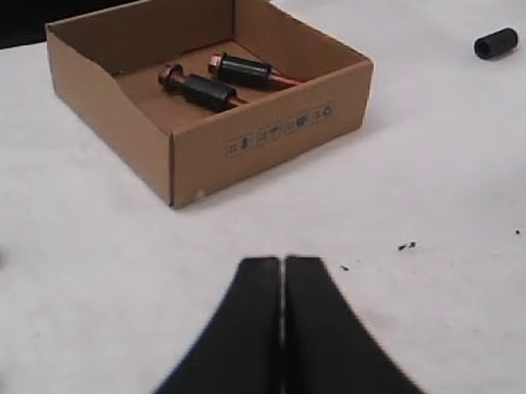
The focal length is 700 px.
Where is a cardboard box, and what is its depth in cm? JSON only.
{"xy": [191, 151], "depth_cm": 37.2}
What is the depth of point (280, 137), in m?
0.409
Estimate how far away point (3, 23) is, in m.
0.549
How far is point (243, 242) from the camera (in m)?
0.361
